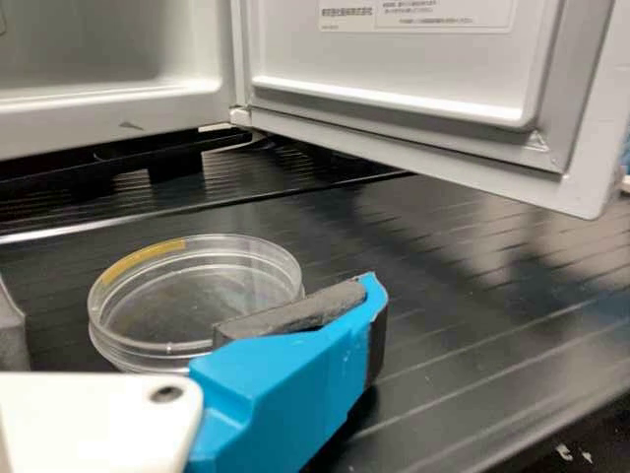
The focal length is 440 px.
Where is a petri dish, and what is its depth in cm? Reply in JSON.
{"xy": [156, 304], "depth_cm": 21.2}
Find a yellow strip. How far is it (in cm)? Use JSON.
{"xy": [173, 245], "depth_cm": 23.4}
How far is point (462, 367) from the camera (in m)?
0.184
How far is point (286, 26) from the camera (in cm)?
35.9
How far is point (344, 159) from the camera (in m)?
0.473
